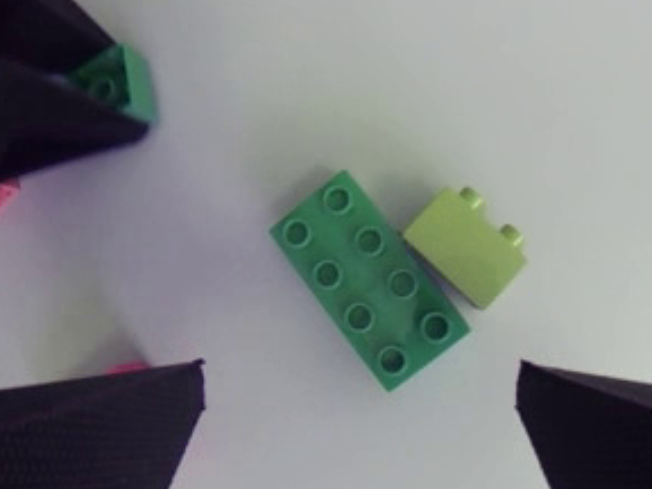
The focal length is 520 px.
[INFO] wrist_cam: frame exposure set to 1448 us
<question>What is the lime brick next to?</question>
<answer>The long dark green brick</answer>
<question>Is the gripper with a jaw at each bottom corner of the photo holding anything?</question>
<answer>No, there is nothing between its two jaws.</answer>
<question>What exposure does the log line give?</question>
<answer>1448 us</answer>
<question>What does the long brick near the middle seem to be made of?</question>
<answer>Plastic</answer>
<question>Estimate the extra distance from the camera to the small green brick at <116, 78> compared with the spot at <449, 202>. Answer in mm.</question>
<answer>47 millimeters</answer>
